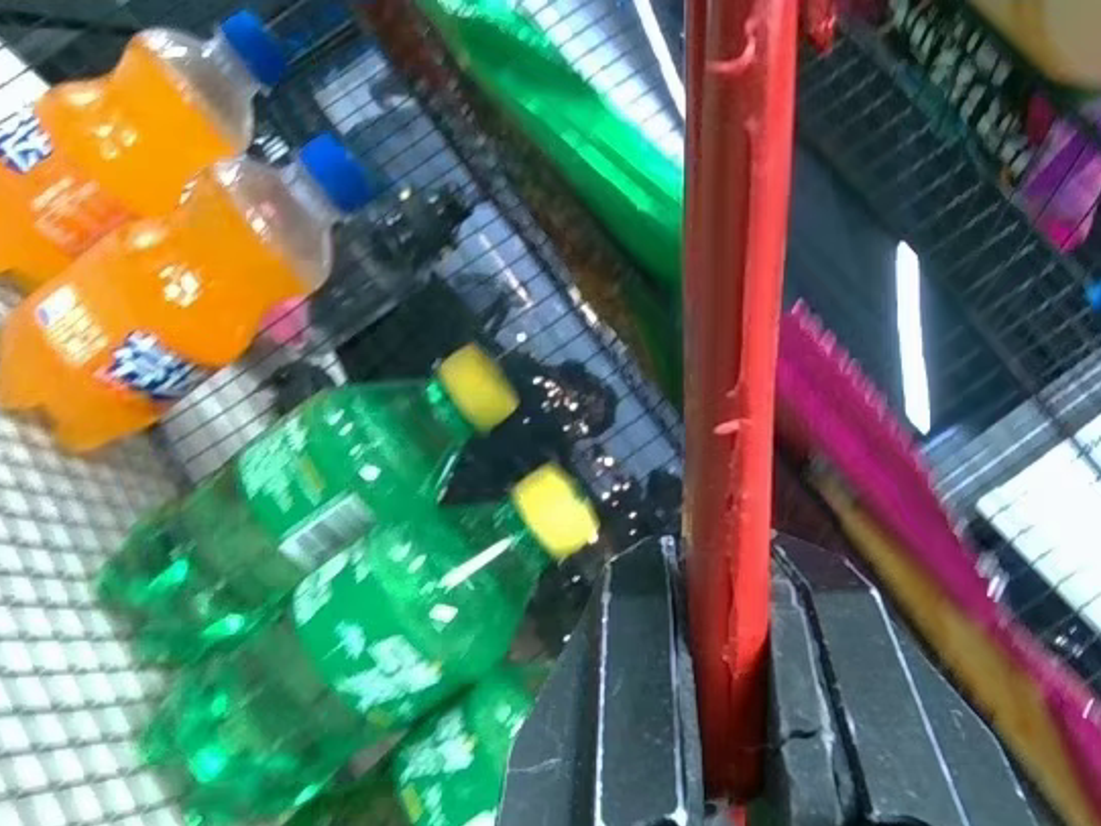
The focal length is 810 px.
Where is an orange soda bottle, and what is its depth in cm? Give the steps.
Position in the image: (159, 306)
Edge pixels: (28, 407), (351, 157)
Apparent span = sqrt((351 - 28)^2 + (407 - 157)^2) = 408 px
Physical span ≈ 14.8 cm
Distance = focal length * physical span / apparent span = 810 * 14.8 / 408 = 29.4 cm
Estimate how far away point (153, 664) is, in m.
0.276
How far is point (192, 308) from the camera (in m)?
0.292
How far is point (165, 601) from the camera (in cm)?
27.1
